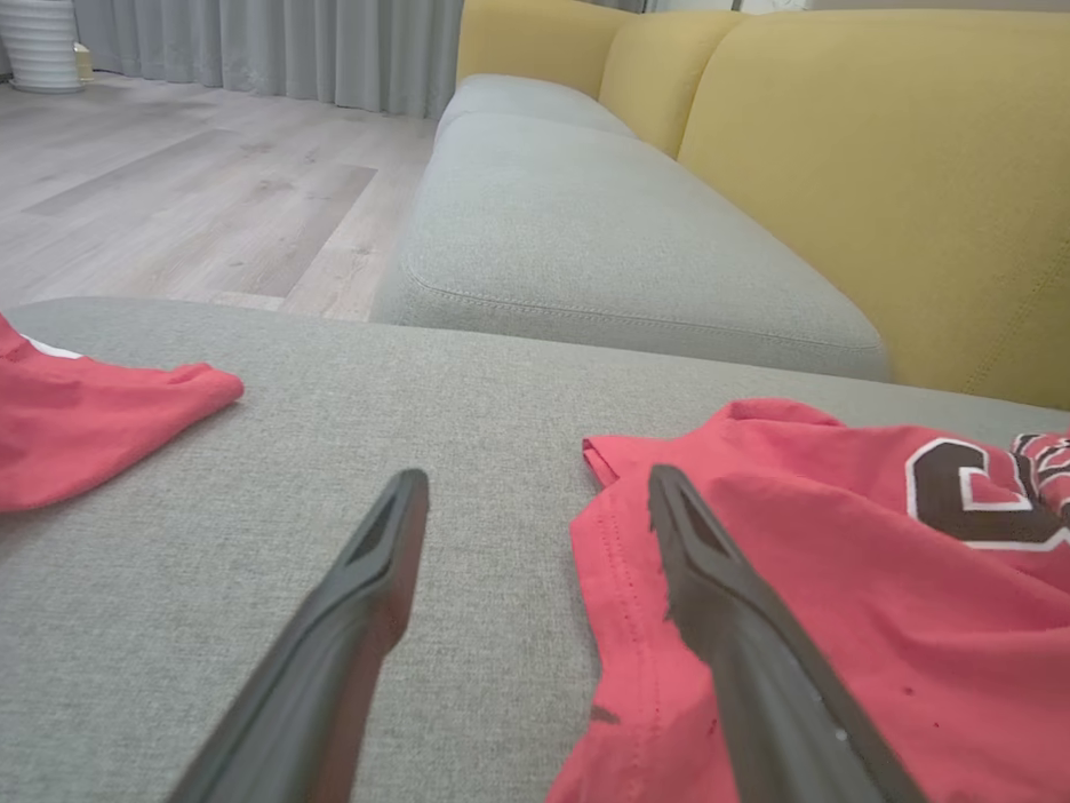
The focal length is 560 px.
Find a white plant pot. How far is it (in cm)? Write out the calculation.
Location: (48, 70)
Endpoints: (6, 48), (73, 41)
Size in the image = √((73 − 6)² + (48 − 41)²) = 67 px
Physical size ≈ 28.1 cm
Distance = focal length × physical size / size in the image = 560 × 28.1 / 67 = 234.9 cm
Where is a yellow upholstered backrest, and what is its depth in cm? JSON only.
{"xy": [998, 161], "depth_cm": 54.6}
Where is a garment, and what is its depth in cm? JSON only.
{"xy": [1019, 587], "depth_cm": 17.1}
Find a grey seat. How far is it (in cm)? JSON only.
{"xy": [73, 621], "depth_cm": 16.5}
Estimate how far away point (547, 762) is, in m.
0.154
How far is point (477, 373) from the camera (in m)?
0.325
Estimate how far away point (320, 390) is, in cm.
28.3
